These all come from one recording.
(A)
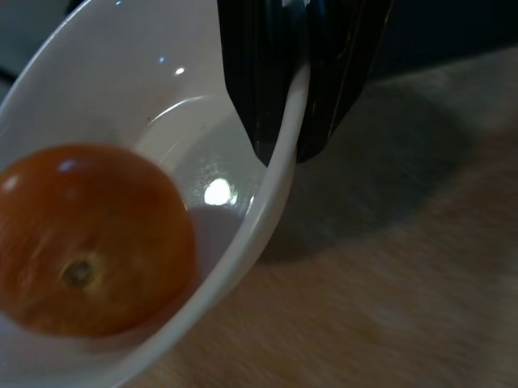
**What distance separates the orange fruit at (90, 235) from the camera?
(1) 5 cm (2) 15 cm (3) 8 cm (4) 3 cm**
3

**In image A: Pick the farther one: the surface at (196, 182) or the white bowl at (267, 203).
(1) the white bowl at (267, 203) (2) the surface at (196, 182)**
2

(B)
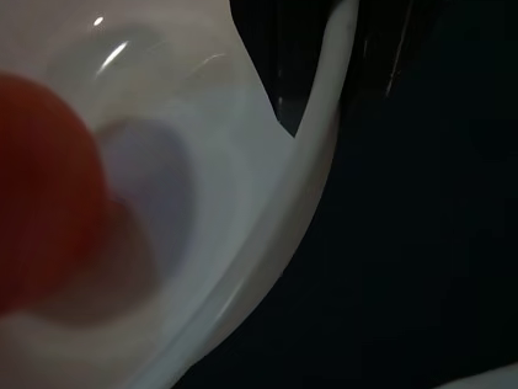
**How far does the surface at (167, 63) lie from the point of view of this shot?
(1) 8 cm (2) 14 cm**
2

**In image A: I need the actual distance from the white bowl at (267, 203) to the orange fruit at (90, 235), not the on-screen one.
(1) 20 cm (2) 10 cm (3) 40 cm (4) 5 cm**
4

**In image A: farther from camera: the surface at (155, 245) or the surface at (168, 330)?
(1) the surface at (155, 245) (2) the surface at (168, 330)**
1

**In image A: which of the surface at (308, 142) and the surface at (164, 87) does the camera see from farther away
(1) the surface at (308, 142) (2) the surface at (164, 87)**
2

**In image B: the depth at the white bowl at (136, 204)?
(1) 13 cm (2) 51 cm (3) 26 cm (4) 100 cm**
1

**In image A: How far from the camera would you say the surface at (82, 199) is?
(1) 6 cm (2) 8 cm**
2

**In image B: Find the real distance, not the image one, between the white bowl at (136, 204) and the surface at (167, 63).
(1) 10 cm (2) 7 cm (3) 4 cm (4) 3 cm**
3

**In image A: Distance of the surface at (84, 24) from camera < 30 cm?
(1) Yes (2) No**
1

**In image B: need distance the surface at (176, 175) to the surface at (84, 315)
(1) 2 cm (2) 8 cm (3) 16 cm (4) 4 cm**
4

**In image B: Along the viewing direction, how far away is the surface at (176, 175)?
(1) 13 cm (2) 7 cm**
1

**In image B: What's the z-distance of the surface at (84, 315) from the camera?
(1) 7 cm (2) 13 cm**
2

